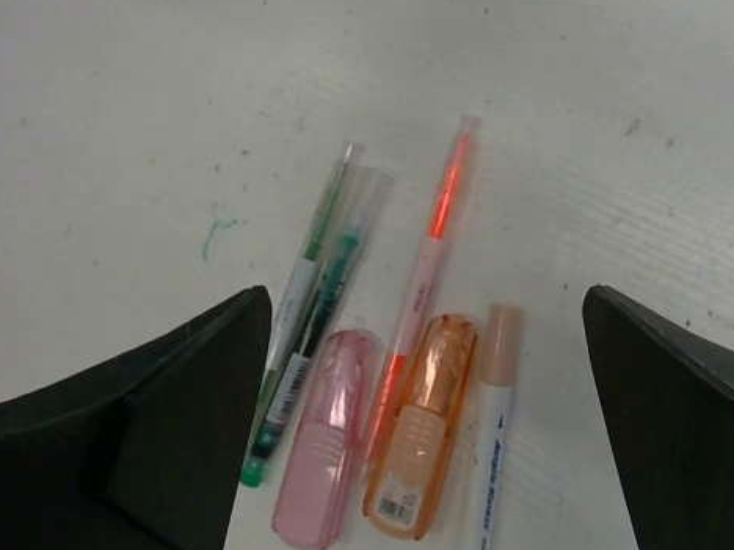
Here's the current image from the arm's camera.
**I need to center on the white pen seen at <501, 345>. Shift left or right? Tell me briefly.**
Right.

**how far the chunky orange highlighter seen at <413, 452> from gripper fingers
Use cm. A rough figure will do. Tell me briefly.**
Around 11 cm, I'd say.

**how far till the fingertips are even with the white pen seen at <501, 345>
Use cm. A rough figure will do. Tell me briefly.**
Around 3 cm forward.

